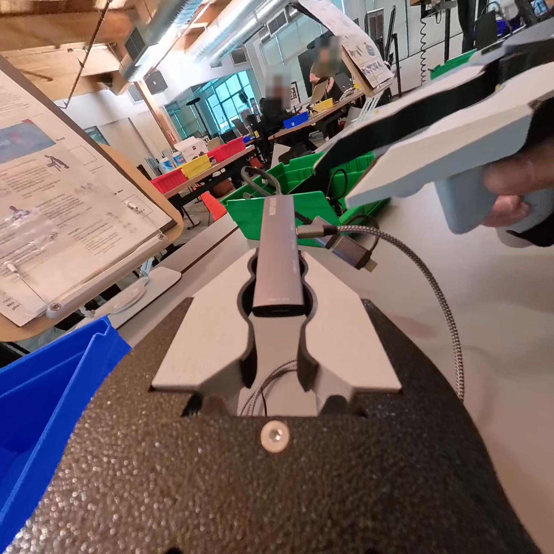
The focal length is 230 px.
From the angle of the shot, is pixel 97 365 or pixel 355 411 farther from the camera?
pixel 97 365

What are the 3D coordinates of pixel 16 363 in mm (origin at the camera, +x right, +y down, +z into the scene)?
(-280, 93, 249)

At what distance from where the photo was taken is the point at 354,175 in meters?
0.472

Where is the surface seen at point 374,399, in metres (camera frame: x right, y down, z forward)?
(0.026, 0.032, 0.061)

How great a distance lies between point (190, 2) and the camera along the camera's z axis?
3.381m

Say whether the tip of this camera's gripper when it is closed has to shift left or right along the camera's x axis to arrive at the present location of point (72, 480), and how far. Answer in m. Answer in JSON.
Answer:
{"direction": "left", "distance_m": 0.041}

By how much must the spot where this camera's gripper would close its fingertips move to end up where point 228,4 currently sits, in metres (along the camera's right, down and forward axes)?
(-1.023, -5.745, 4.765)

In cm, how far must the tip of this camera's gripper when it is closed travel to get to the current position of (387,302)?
16.5

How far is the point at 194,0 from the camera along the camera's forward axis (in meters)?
3.384

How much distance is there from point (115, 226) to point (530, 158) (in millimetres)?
517

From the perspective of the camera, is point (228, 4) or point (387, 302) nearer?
point (387, 302)

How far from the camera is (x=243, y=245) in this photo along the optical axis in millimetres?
533

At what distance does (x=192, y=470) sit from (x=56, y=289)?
1.448 ft

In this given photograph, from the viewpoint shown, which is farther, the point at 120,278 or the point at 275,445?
the point at 120,278

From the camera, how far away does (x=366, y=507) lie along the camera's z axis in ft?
0.134

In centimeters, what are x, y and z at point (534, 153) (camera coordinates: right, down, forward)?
(11.0, -5.3, 10.0)

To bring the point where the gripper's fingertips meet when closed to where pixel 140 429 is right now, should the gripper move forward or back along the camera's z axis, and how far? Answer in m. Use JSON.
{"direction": "back", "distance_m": 0.098}

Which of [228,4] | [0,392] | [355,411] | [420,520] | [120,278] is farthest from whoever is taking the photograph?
[228,4]

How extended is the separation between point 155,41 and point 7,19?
1.974m

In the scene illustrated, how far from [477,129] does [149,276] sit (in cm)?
65.1

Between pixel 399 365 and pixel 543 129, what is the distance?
10.0 centimetres

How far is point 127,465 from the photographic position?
0.046 metres

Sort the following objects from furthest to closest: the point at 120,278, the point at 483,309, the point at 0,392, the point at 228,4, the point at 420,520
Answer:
the point at 228,4 → the point at 120,278 → the point at 0,392 → the point at 483,309 → the point at 420,520

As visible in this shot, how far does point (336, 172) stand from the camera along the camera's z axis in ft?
1.635

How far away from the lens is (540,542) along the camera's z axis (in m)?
0.111

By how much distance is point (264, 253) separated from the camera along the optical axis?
0.119 m

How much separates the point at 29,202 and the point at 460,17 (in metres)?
2.954
